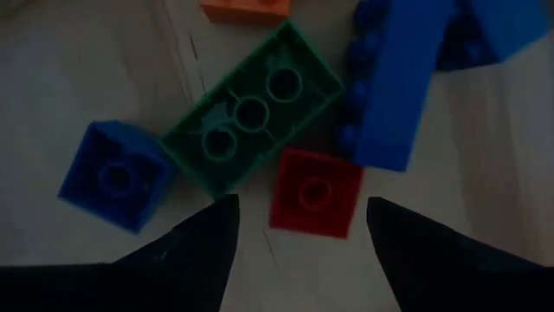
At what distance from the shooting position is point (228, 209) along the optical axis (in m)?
0.09

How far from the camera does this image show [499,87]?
126 mm

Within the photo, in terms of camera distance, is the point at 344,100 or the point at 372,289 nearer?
the point at 344,100

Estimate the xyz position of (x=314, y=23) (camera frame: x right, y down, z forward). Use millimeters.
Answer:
(14, -55, 115)

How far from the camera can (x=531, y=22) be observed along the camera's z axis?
90 millimetres

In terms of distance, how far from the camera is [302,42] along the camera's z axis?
0.317ft

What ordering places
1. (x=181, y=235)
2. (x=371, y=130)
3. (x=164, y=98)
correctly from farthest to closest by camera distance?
1. (x=164, y=98)
2. (x=371, y=130)
3. (x=181, y=235)

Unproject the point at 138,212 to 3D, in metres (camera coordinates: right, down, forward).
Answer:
(-0.054, 0.021, 0.108)

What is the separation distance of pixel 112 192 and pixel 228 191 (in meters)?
0.04

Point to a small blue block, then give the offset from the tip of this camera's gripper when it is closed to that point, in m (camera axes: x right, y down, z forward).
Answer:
(113, 177), offset (-0.073, -0.011, -0.003)

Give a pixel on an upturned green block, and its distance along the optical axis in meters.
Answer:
(252,113), 0.105 meters

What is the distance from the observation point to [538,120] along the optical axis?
0.426ft

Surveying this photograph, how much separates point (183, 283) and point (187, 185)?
0.232 feet

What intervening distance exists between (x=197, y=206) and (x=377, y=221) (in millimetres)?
79

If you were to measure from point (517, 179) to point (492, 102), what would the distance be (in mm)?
41

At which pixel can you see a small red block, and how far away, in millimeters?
(316, 192), 110 millimeters

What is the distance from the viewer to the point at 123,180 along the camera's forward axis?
4.24 inches

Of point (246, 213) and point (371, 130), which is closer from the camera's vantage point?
point (371, 130)

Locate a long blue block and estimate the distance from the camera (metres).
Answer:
(394, 87), 0.092 metres

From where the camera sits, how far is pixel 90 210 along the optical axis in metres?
0.10

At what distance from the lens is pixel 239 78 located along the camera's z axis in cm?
10.0
